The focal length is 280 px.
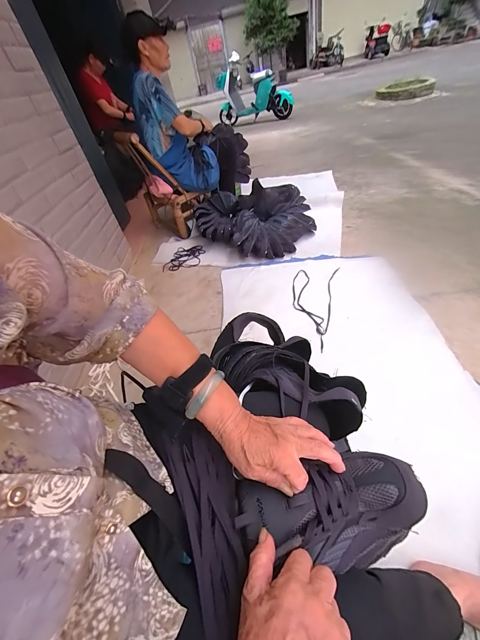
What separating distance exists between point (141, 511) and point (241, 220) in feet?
4.423

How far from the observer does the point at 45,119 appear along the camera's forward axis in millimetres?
1085

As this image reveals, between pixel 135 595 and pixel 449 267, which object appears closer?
pixel 135 595

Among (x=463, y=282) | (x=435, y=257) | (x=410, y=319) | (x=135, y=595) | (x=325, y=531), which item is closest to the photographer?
(x=135, y=595)

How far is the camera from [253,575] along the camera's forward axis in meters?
0.250

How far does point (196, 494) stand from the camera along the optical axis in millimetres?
339

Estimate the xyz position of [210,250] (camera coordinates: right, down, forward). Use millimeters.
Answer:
(-167, -393, 1591)

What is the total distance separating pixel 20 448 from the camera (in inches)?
6.55

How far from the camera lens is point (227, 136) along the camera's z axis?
1.605 metres

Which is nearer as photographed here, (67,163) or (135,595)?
(135,595)

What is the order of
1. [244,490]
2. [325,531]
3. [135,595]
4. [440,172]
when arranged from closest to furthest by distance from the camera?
[135,595]
[325,531]
[244,490]
[440,172]

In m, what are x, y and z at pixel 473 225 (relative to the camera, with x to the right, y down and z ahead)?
(1.225, -0.495, 1.477)

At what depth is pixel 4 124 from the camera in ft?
2.898

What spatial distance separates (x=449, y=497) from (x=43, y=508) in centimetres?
78.9

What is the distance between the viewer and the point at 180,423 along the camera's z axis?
0.357 m

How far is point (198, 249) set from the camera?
1.610 metres

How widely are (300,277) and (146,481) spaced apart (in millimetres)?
1106

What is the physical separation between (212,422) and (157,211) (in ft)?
6.017

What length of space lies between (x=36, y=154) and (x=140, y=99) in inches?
26.87

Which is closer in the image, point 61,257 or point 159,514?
point 61,257

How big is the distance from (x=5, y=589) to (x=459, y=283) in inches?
56.13

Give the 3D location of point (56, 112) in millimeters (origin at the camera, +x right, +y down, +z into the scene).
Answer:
(-741, -841, 1140)

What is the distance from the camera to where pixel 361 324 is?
103.1cm
